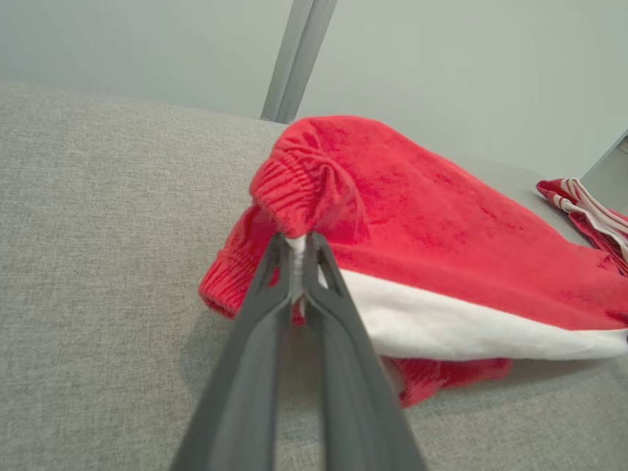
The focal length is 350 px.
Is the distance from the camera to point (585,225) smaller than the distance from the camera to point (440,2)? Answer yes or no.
Yes

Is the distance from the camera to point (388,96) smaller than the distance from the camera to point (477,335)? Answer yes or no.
No

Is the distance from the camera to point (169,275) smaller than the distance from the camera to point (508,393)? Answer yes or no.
Yes

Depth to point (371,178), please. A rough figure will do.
16 centimetres

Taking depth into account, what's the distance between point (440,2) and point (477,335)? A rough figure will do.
68 centimetres

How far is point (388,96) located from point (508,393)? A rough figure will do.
65 centimetres

